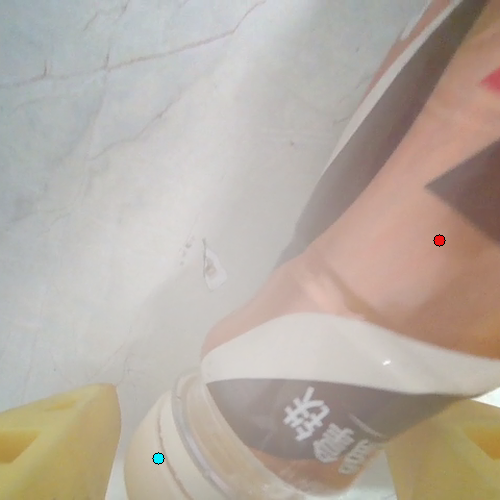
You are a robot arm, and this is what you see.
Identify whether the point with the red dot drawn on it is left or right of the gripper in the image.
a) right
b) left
a)
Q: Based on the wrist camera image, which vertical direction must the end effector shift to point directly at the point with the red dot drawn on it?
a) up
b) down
a)
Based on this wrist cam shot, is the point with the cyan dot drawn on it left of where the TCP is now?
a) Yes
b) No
a)
